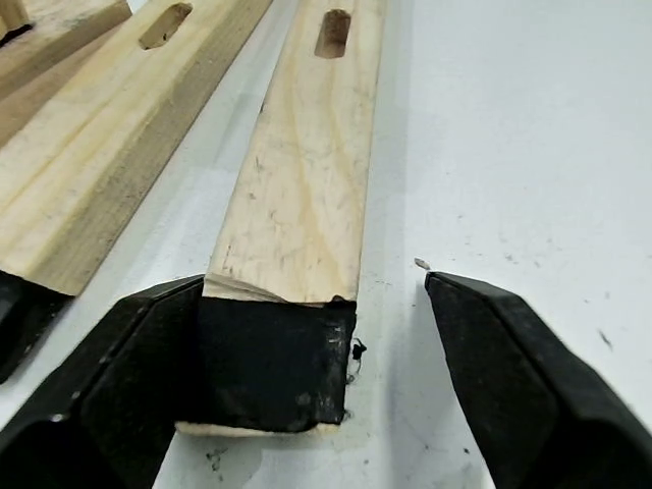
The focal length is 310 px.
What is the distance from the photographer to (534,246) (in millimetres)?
112

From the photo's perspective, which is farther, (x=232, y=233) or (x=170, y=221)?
(x=170, y=221)

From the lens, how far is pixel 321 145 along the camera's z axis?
0.324 ft

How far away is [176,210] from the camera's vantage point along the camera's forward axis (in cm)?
12.2

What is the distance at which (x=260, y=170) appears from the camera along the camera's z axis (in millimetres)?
95

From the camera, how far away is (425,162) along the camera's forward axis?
128mm

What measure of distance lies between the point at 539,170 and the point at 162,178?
15.5cm

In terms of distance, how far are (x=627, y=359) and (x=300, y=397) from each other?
103 millimetres

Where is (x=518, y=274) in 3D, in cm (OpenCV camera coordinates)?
(6.7, 0.4, 10.7)

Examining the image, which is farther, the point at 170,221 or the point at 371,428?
the point at 170,221

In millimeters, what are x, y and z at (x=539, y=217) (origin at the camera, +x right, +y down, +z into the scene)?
(82, -17, 117)

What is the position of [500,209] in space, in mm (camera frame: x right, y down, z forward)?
(68, -21, 119)

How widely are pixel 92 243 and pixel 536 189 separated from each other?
16.2 centimetres

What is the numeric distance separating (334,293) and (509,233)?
7.6 cm

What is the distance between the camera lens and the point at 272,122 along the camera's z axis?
0.105 m

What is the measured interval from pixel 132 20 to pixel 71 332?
0.149 m

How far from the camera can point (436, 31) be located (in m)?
0.170

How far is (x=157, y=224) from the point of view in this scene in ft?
0.388

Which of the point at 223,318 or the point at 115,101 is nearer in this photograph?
the point at 223,318

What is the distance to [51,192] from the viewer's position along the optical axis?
10.0 centimetres
